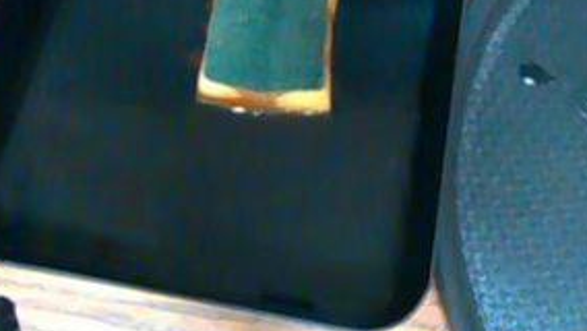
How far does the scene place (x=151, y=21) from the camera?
1.012 feet

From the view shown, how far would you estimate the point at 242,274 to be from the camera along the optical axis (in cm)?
28.2

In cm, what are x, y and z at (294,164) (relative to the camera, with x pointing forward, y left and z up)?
(29.4, -0.1, 0.1)

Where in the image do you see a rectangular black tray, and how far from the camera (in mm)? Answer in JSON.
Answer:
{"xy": [46, 141], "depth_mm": 293}

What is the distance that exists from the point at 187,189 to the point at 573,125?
0.18 meters

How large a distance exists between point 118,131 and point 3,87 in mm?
51

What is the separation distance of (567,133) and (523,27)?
0.179 ft

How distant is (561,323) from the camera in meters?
0.28

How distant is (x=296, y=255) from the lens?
284 millimetres

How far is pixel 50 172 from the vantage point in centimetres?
29.0

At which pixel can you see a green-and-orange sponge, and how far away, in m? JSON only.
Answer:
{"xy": [273, 5], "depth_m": 0.281}

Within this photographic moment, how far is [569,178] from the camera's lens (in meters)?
0.29

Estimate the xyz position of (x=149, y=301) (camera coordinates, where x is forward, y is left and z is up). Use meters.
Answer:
(0.279, 0.057, -0.053)

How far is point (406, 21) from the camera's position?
12.28 inches

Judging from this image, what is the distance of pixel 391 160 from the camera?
0.29 meters

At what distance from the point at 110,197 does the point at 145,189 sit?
15 millimetres
